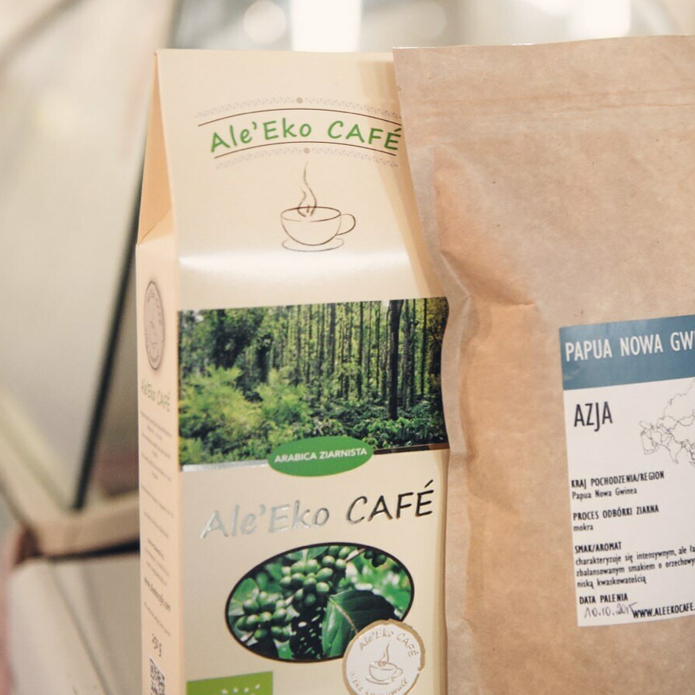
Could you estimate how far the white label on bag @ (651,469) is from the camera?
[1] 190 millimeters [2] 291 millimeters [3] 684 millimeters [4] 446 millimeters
4
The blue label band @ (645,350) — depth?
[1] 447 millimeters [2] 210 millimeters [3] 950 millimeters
1
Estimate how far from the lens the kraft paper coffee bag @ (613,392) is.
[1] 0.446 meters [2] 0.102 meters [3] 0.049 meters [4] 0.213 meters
1
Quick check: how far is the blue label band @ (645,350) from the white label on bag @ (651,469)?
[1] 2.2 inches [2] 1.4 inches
2
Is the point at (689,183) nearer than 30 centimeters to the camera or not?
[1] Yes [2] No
2
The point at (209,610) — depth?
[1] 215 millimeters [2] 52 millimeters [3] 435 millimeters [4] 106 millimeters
3
